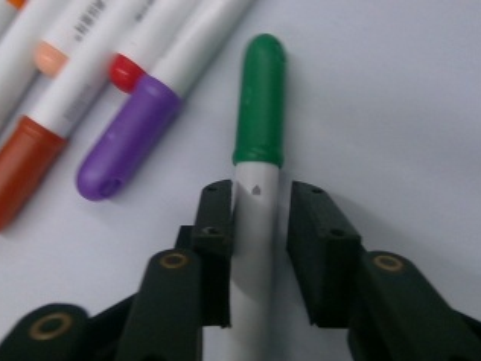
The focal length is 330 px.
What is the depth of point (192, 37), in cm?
11.9
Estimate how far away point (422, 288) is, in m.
0.060
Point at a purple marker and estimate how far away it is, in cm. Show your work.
Position in the image: (139, 124)
Edge pixels: (140, 79), (179, 106)
Size in the image = sqrt((179 - 140)^2 + (106 - 79)^2) = 47 px
True size ≈ 1.6 cm
Distance = focal length * true size / size in the image = 330 * 1.6 / 47 = 11.2 cm
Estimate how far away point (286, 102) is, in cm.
12.5
